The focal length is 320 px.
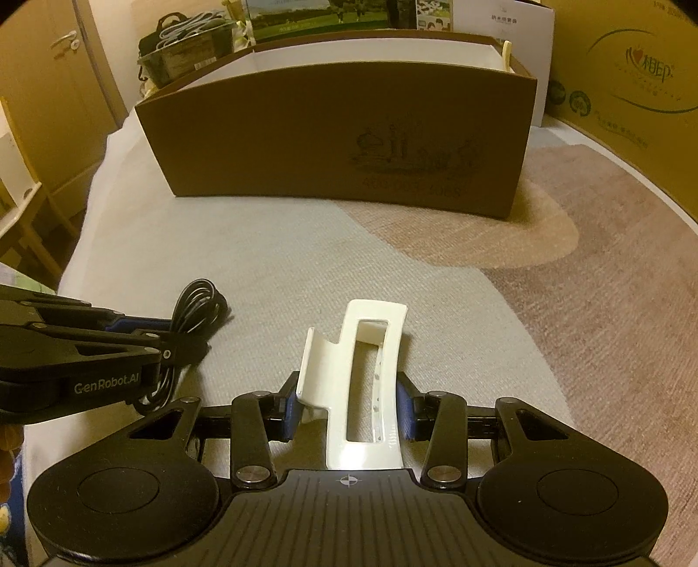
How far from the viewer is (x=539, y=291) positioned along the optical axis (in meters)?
0.192

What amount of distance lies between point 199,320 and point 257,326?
3.8 centimetres

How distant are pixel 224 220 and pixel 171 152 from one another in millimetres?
96

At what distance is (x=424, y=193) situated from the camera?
23.9cm

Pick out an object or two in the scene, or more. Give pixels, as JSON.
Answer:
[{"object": "wooden chair", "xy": [26, 227]}, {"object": "cable", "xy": [192, 314]}, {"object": "large yellow carton", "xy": [628, 87]}]

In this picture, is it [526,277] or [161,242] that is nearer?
[526,277]

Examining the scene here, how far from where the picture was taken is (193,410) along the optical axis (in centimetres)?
8.0

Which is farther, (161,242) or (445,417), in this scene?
(161,242)

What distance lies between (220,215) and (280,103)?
122mm

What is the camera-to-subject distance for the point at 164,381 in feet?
0.547

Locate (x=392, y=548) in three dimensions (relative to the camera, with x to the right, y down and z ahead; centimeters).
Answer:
(0.7, 3.8, 3.9)

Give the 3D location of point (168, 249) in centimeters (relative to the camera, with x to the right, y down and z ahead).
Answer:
(-16.3, -4.7, 26.1)

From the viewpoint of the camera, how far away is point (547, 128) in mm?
348

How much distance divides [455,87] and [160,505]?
0.758 feet

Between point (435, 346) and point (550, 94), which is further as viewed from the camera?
point (550, 94)

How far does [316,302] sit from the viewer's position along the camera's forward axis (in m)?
0.206

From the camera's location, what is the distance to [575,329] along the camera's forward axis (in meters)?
0.171

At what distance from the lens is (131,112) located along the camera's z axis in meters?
0.748
